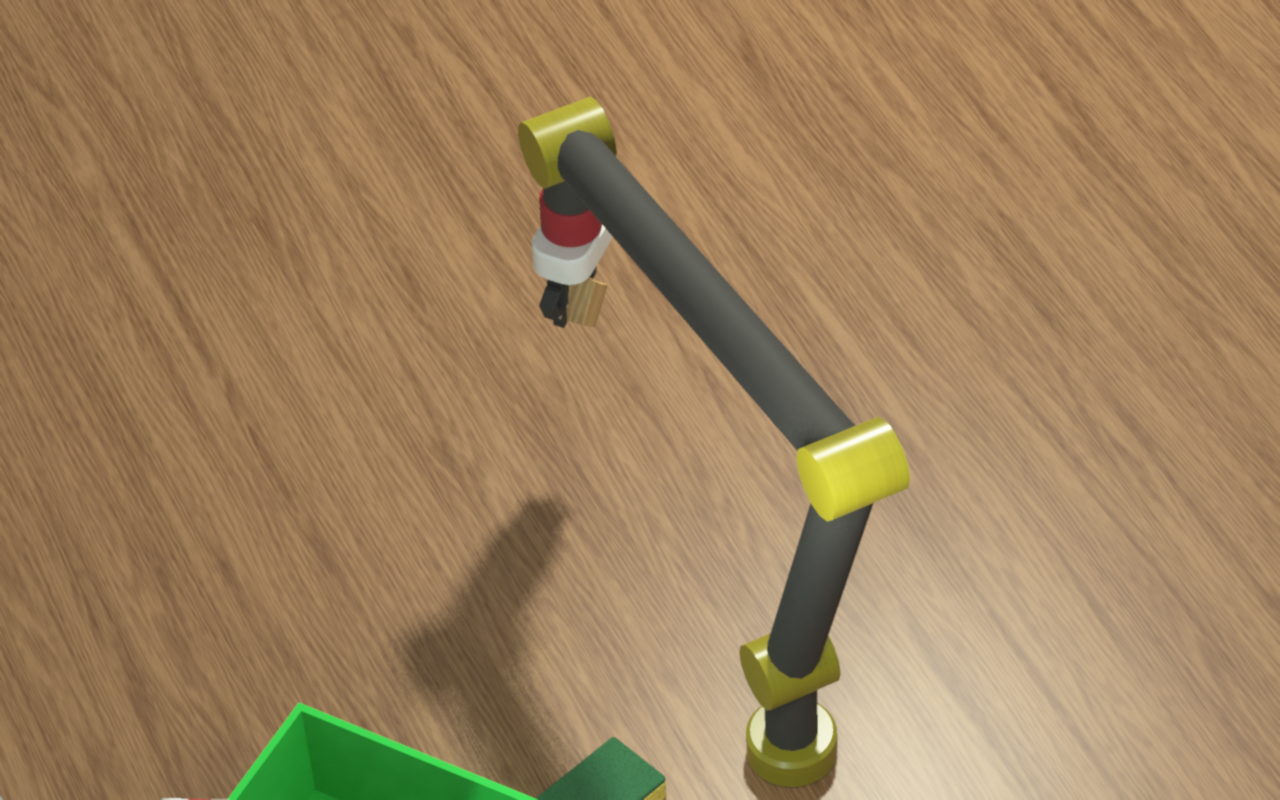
Estimate depth: point <517, 170>.
[A] 8.80 m
[B] 4.01 m
[C] 19.30 m
[D] 42.31 m
Answer:
B
Taking 5 m as the threshold, is point <1181, 249> beyond it from the camera?
[A] No
[B] Yes
Answer:
A
Looking at this photo, what's the depth of point <982, 263>?
[A] 3.89 m
[B] 0.70 m
[C] 1.24 m
[D] 2.20 m
Answer:
A
I want to know how far point <37, 260> is from point <1181, 249>.
[A] 1.19 m
[B] 0.64 m
Answer:
A
